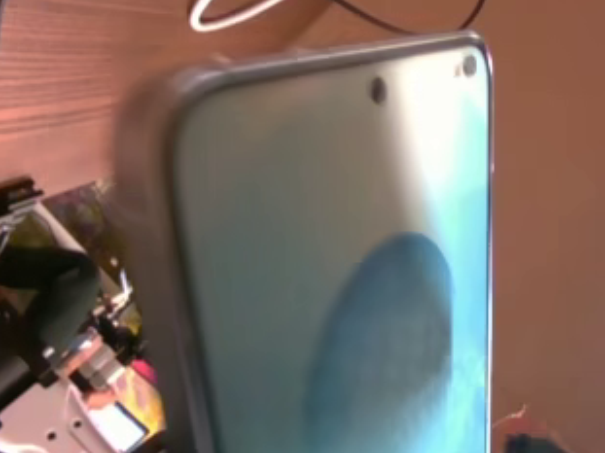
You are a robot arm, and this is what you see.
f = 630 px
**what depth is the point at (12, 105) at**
About 18.4 inches.

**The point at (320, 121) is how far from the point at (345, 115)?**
About 0.2 inches.

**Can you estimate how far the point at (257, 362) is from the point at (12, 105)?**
About 17.8 inches.

